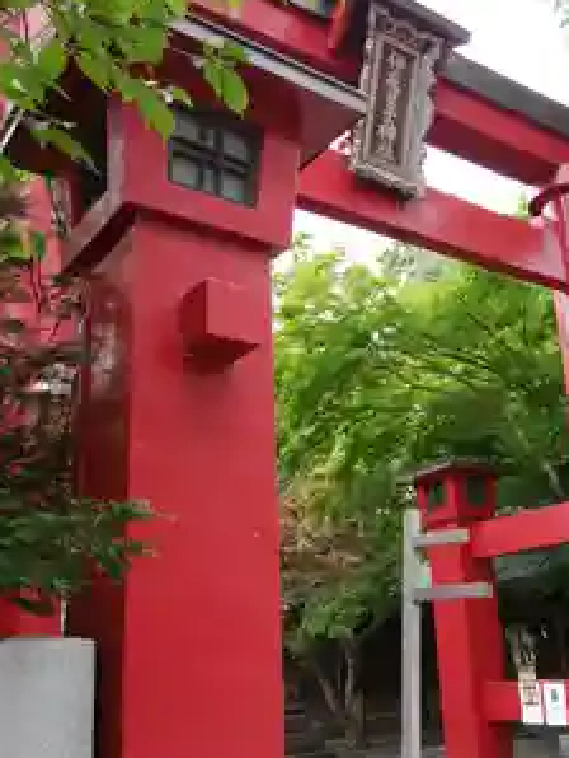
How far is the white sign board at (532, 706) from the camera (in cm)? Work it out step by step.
Edges: (529, 681), (533, 726)
Physical size ≈ 40.9 cm
Size in pixels = √((533 - 529)² + (726 - 681)²) = 45 px
Focal length ≈ 900 px
Distance from the camera = focal length × physical size / size in pixels = 900 × 40.9 / 45 = 818.0 cm
